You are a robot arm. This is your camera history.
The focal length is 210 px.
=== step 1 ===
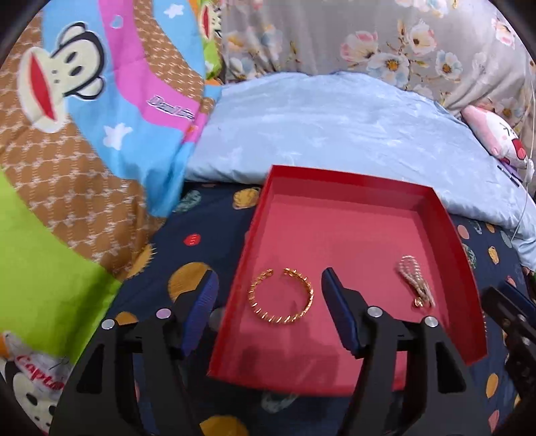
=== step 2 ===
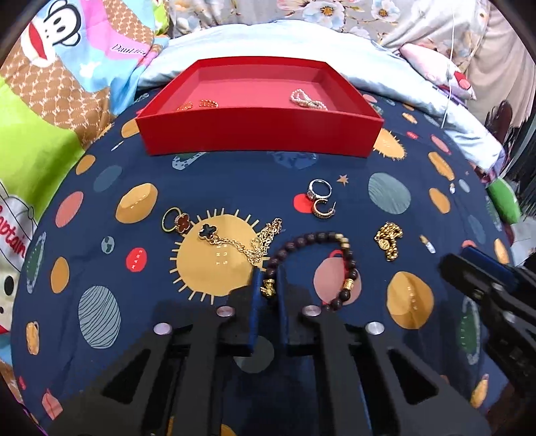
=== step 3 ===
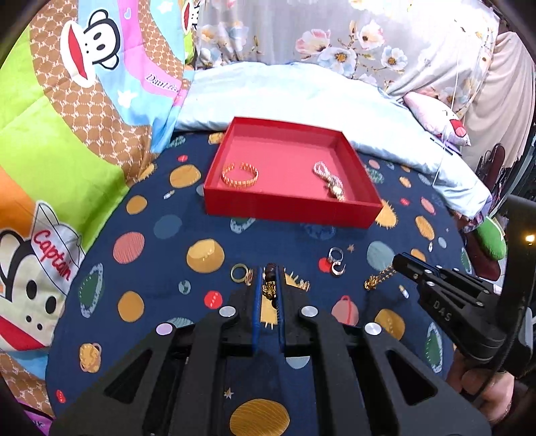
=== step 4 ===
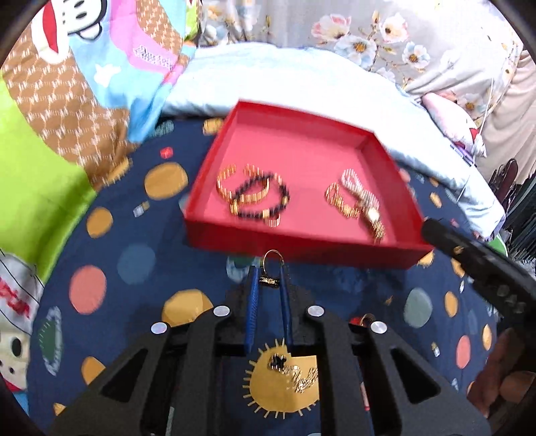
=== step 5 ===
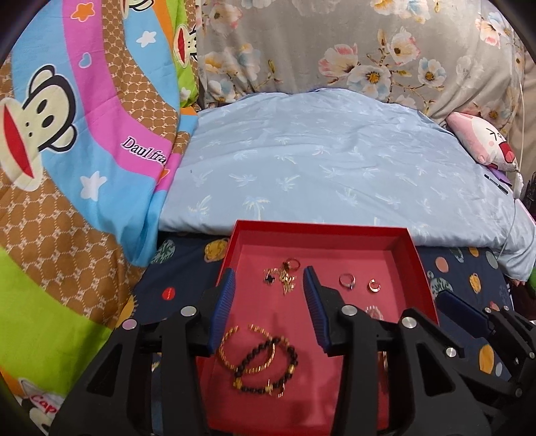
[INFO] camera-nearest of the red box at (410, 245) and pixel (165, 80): The red box at (410, 245).
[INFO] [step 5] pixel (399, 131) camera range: 60.4 centimeters.
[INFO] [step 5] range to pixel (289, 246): 28.6 centimeters.
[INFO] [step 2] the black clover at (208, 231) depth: 14.5 centimeters.
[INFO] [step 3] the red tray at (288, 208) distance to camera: 25.8 centimeters.
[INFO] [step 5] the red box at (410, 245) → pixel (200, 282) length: 28.6 centimeters.
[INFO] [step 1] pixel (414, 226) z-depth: 24.1 centimeters.
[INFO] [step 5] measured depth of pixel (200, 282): 25.6 centimeters.
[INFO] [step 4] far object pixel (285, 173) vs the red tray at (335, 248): Pixel (285, 173).
